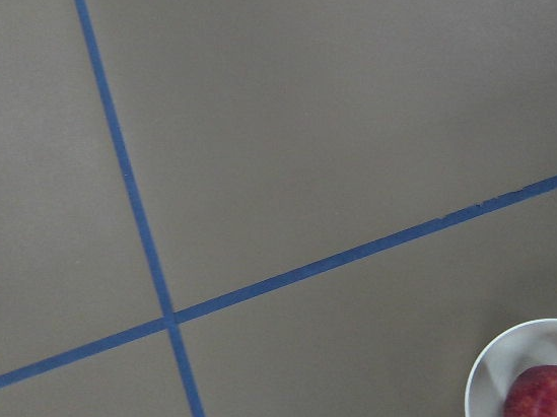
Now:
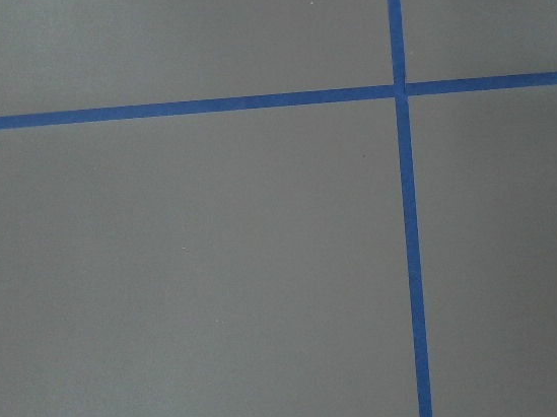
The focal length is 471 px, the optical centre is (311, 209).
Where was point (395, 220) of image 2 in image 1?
out of view
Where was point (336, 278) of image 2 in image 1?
out of view
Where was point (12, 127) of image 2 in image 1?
out of view
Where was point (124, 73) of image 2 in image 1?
out of view
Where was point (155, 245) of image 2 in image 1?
out of view
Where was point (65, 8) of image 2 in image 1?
out of view
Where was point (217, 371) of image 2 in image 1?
out of view
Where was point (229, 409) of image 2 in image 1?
out of view
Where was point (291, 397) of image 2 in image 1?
out of view
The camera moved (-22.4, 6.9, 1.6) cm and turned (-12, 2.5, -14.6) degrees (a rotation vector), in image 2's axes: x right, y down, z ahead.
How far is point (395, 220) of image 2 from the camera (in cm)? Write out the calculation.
Match in image 1: out of view, so can't triangulate
Depth ≈ 36.2 cm
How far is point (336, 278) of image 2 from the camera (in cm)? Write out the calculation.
Match in image 1: out of view, so can't triangulate
Depth ≈ 36.3 cm
